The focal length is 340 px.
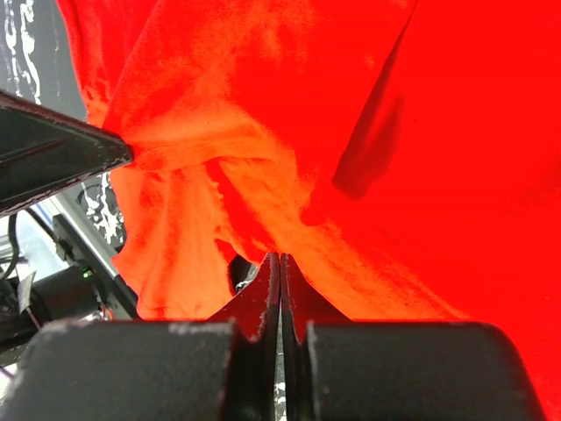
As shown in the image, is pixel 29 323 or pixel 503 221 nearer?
pixel 503 221

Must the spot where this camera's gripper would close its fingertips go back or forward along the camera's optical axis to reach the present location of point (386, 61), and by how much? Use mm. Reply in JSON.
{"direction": "back", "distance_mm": 21}

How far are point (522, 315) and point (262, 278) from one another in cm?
10.3

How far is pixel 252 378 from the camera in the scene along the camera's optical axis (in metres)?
0.05

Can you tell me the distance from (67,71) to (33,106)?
6.06 inches

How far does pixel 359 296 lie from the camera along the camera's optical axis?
17.7 centimetres

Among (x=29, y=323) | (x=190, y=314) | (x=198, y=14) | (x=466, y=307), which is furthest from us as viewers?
(x=29, y=323)

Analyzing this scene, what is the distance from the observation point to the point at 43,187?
0.18 metres

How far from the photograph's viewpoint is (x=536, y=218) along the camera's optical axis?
4.61 inches

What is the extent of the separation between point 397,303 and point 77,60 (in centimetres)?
28.7

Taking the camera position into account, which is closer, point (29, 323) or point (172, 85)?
point (172, 85)

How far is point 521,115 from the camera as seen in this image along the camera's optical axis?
0.11m

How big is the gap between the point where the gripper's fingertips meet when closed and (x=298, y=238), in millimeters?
42

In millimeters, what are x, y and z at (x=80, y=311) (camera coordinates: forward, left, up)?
(387, 232, -111)

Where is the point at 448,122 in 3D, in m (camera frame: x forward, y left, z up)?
(0.124, -0.060, 0.033)

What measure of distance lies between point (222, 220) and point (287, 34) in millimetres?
112

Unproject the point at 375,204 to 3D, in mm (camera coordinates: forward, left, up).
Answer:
(153, -41, 4)

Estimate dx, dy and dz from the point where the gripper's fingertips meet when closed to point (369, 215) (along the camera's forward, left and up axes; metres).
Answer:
(0.008, -0.041, 0.019)

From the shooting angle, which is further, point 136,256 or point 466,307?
point 136,256

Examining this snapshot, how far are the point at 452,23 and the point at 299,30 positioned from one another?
59 mm

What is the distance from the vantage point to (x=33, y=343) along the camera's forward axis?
3.3cm

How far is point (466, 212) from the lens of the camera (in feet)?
0.43

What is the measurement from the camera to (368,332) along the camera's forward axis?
0.03m

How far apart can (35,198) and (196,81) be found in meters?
0.10

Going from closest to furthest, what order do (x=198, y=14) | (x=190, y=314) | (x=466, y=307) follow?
(x=466, y=307)
(x=198, y=14)
(x=190, y=314)

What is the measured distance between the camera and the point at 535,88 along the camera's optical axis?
0.347ft

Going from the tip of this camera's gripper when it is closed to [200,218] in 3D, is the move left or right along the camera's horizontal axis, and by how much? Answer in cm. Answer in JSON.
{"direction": "left", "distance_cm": 5.7}
